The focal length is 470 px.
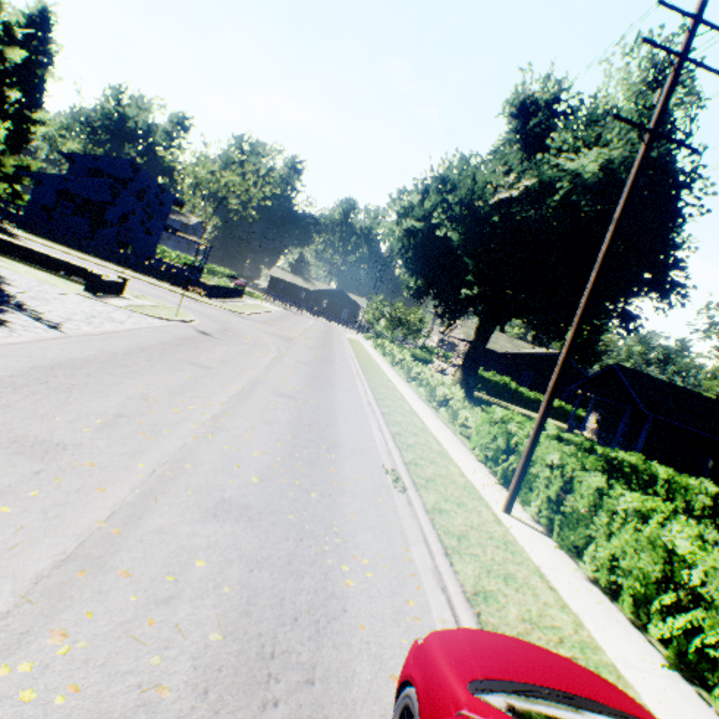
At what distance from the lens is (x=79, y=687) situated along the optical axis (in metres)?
3.45

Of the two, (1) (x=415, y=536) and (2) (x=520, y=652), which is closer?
(2) (x=520, y=652)

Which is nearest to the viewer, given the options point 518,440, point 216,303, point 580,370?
point 518,440

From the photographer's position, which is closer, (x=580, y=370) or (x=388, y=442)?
(x=388, y=442)

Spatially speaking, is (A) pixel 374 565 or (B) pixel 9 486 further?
(A) pixel 374 565

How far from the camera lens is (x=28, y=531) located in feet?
15.6

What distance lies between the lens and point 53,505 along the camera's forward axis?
17.4 ft

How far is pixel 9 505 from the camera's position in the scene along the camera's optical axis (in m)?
5.02

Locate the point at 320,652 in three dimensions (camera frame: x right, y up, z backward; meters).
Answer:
(-0.37, -2.77, -4.65)

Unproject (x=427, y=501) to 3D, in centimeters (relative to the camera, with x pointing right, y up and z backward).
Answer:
(137, -281, -959)

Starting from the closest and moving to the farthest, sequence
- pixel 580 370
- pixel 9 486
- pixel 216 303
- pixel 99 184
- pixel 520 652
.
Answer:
pixel 520 652
pixel 9 486
pixel 216 303
pixel 99 184
pixel 580 370

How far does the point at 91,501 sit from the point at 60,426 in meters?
2.15

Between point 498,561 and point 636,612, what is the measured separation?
227 centimetres

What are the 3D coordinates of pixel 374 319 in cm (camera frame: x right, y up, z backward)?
(234, 617, -6981)

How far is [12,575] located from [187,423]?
5041 millimetres

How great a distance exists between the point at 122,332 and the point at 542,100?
31414mm

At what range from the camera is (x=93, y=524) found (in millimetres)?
5226

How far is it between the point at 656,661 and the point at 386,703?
4609 millimetres

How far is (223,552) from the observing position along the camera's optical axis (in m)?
5.60

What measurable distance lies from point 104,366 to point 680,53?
47.2 ft

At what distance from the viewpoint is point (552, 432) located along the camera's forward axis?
15.7 meters

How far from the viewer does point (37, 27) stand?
180 feet

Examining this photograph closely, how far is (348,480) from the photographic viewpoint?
941cm
